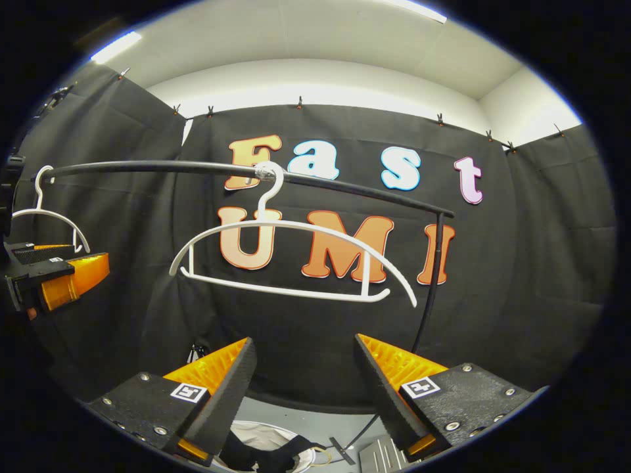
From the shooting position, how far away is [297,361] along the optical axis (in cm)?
95.6

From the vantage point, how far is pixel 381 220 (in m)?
0.904

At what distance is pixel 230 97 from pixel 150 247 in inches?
48.41

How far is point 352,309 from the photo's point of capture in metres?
0.922

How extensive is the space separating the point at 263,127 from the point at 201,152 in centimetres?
40.0

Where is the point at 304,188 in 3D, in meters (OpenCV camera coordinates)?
(-0.047, -0.250, 0.933)

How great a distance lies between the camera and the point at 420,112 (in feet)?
3.166

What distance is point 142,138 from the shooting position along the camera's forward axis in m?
0.709

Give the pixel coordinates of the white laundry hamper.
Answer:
(263, 437)

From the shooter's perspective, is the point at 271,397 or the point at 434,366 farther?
the point at 271,397

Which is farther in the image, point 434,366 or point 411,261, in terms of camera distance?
point 411,261

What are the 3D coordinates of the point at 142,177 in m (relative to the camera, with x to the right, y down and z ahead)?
(-0.891, -0.360, 0.778)

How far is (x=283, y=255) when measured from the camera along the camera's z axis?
0.953m

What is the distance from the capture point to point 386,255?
905 mm

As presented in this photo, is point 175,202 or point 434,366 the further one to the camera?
point 175,202

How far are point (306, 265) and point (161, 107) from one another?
1.373m

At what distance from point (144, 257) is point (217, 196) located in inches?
21.41

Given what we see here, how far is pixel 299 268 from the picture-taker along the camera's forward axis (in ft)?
3.095
